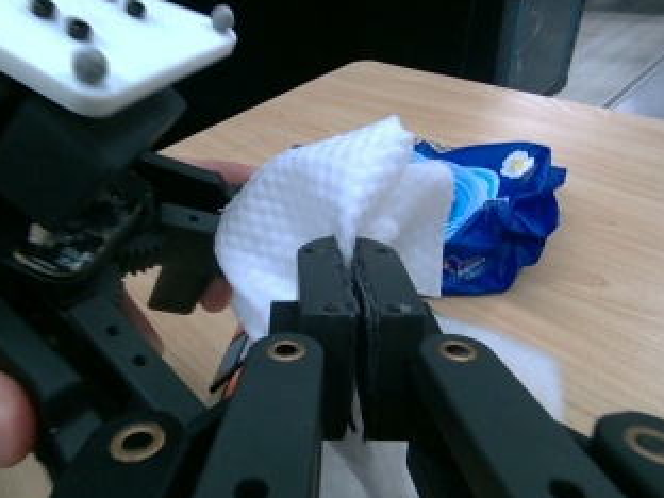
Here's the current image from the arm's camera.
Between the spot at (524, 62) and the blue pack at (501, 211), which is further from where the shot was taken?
the spot at (524, 62)
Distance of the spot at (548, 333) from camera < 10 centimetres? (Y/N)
N
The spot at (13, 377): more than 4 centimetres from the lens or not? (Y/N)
Y
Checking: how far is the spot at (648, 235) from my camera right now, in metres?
0.327 metres
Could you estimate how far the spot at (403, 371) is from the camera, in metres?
0.090 metres
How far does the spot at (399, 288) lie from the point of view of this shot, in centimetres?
9.7 centimetres
